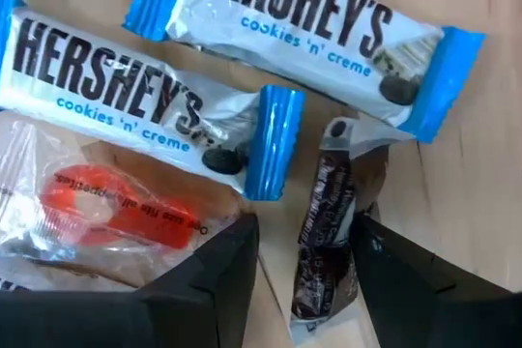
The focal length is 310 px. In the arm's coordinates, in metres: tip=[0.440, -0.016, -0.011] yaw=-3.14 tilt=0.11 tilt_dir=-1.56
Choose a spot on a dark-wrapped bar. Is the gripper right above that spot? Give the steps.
Dark-wrapped bar: pixel (325, 241)
Where the gripper would land: (308, 231)
Offset right in the image: about 0.003 m
Offset up in the image: about 0.004 m
Image right, in the arm's axes = (cos(yaw), sin(yaw)) = (cos(-3.14), sin(-3.14)) = (-1.000, -0.002)
Image up, in the arm's axes = (-sin(yaw), cos(yaw)) = (0.002, -1.000)
Move = offset right * image right + offset up * image up = 0.003 * (-1.000, -0.002) + 0.004 * (0.002, -1.000) = (-0.003, -0.004) m
Target = tip + move = (0.440, -0.016) + (-0.003, -0.004) = (0.437, -0.020) m
Length of the move = sqrt((-0.003)^2 + (-0.004)^2) = 0.005 m
Lined up (within 0.02 m)? 0.005 < 0.02, so yes
